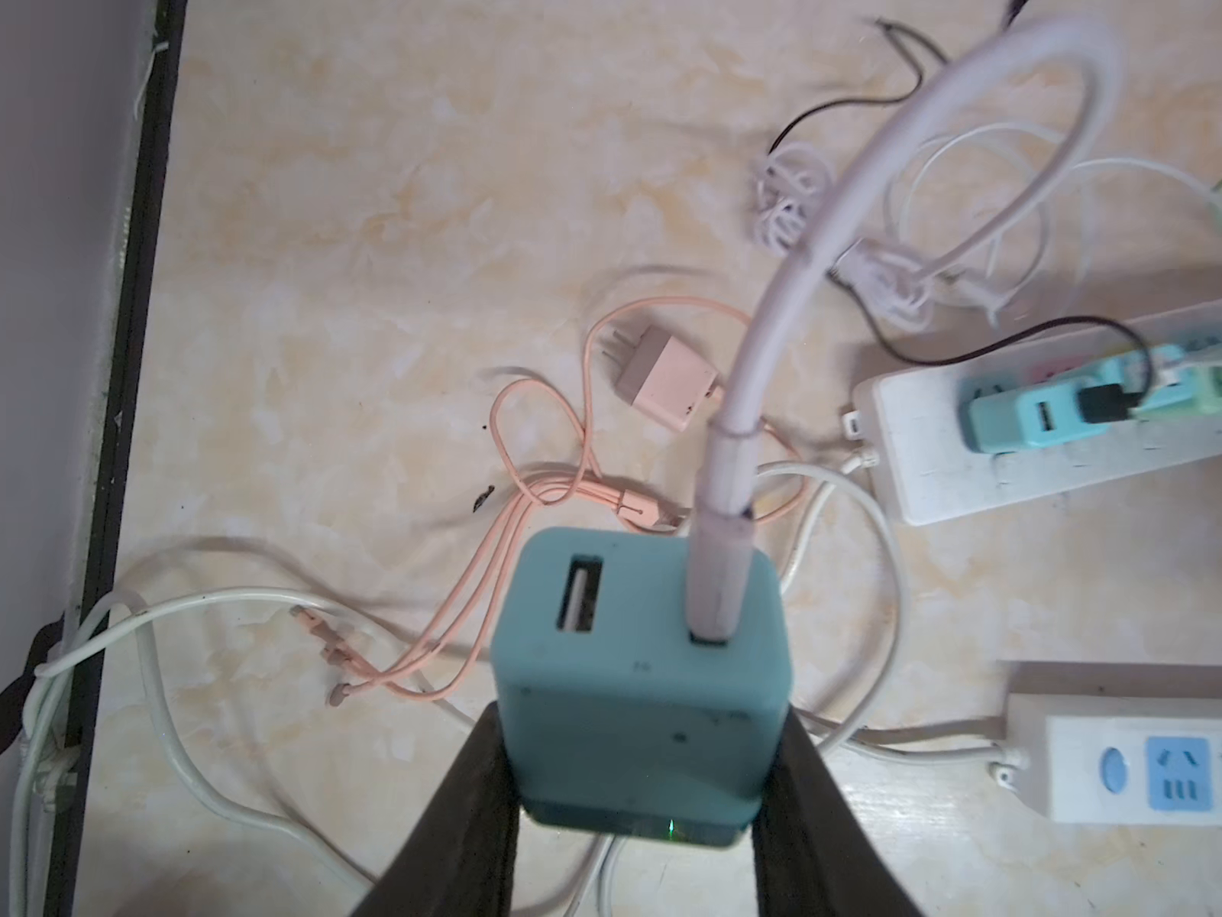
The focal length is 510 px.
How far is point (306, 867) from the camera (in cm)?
27.9
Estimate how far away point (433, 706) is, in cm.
28.8
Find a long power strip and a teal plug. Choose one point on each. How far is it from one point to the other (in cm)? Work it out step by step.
Long power strip: pixel (935, 479), depth: about 27.5 cm
Teal plug: pixel (640, 714), depth: about 6.7 cm
Offset across the image: about 16.5 cm
Depth offset = 27.5 - 6.7 = 20.8 cm
Straight-line distance = sqrt(offset across the image^2 + depth offset^2) = sqrt(16.5^2 + 20.8^2) = 26.5 cm
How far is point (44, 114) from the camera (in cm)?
31.0
